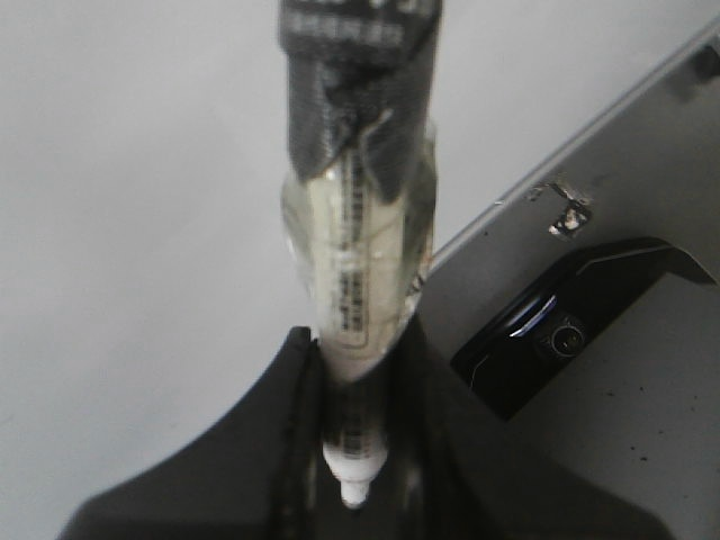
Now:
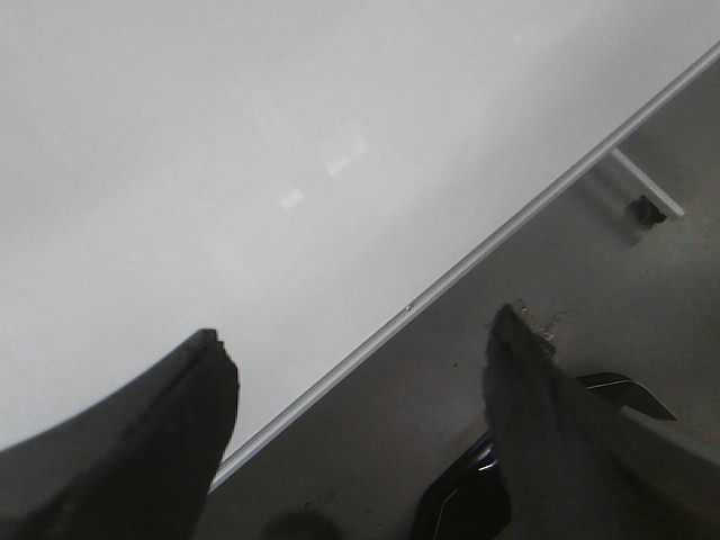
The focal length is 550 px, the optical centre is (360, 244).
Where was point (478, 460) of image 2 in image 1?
[507, 326]
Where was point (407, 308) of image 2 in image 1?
[495, 202]
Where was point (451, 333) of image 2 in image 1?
hidden
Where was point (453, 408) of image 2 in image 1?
[483, 277]
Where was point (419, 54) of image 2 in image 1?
out of view
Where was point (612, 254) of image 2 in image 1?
[663, 110]
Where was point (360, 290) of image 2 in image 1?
[449, 186]
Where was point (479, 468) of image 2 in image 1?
[509, 334]
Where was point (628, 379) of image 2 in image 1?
[669, 245]
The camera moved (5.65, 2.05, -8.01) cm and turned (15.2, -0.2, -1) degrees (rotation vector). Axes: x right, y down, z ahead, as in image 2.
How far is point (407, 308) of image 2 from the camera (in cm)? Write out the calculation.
Same point in image 1: (495, 202)
Lens distortion: small
Corrected for the turn = (495, 202) rotated by (-15.2, 0.2, 1) degrees = (499, 352)
Disparity in x = 499 - 407 = 92 px
Pixels from centre = 499 - 360 = 139 px
Depth = (focal length * move right - pixels from centre * move ahead) / disparity = (550 * 5.65 - 139 * (-8.01)) / 92 = (3107.5 - (-1113.39)) / 92 = 4220.89 / 92 = 45.9 cm
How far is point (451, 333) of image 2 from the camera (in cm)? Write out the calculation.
Same point in image 1: hidden, so can't triangulate
Estimated depth ~ 116.3 cm
